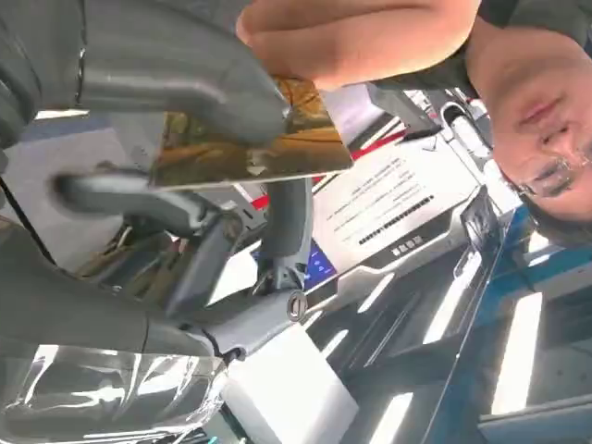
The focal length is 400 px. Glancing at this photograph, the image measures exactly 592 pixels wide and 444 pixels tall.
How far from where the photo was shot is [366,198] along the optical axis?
25.125ft

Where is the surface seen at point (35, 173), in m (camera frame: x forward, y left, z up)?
(2.040, 1.381, 0.258)

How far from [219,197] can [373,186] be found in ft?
20.837

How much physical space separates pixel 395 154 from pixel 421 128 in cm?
403.2

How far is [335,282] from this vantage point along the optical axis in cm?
767.8

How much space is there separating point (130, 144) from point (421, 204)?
6415 millimetres

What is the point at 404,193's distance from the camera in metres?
7.328

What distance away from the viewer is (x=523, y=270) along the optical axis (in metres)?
4.141

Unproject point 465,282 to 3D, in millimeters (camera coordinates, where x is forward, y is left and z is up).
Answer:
(4434, -1841, -661)

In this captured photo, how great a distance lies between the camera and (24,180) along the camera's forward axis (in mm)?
2031

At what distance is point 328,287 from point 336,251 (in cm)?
81.9

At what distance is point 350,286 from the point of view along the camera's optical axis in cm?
761.6

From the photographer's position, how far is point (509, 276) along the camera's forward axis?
4.167 meters

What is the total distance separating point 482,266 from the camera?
4.437 meters

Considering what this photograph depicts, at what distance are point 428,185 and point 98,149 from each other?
19.683ft

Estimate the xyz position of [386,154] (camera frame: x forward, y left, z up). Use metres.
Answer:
(7.308, -1.613, 1.207)

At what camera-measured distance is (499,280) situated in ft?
13.455
